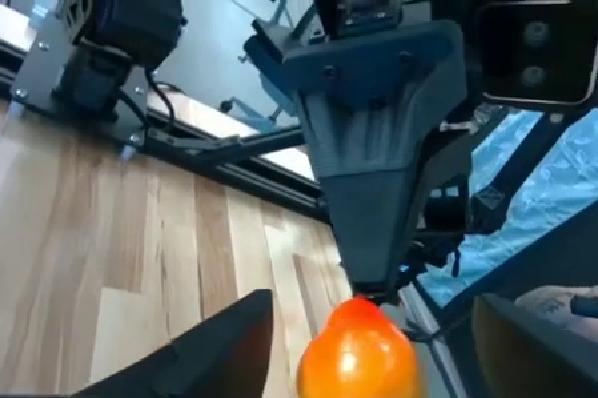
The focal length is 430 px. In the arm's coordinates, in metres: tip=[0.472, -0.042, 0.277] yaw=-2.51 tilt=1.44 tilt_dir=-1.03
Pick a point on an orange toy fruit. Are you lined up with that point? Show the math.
Orange toy fruit: at (360, 380)
Spot straight below the gripper: (368, 326)
Error right in the image ≈ 0.001 m
Error up in the image ≈ -0.012 m
Image right, in the arm's axes = (cos(yaw), sin(yaw)) = (cos(-2.51), sin(-2.51)) = (-0.807, -0.590)
Image up, in the arm's axes = (-sin(yaw), cos(yaw)) = (0.590, -0.807)
Move = error right × image right + error up × image up = 0.001 × (-0.807, -0.590) + (-0.012) × (0.590, -0.807) = (-0.008, 0.009) m
Goal = tip + move = (0.472, -0.042) + (-0.008, 0.009) = (0.464, -0.033) m
Length of the move = √((-0.008)² + 0.009²) = 0.012 m
Lined up (within 0.02 m)? 0.012 < 0.02, so yes
